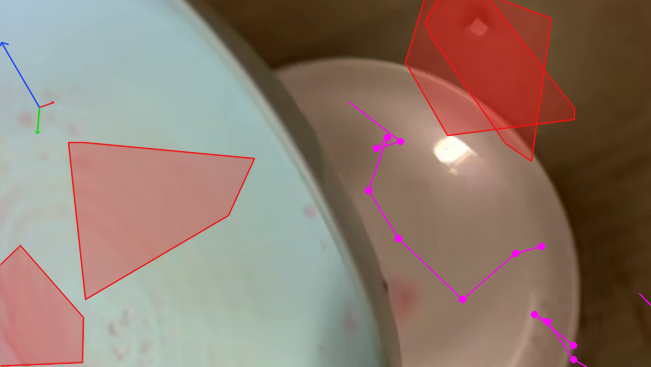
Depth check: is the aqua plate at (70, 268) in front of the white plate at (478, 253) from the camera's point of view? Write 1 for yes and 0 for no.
1
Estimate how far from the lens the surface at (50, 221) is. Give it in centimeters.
14.5 cm.
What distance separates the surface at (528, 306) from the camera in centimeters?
21.4 cm.
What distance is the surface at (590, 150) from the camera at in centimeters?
20.8 cm.
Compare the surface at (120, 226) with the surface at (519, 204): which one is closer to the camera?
The surface at (120, 226).
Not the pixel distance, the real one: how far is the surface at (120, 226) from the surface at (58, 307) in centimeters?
3.4 cm.
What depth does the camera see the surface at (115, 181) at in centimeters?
13.2 cm.
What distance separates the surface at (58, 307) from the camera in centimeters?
14.9 cm.
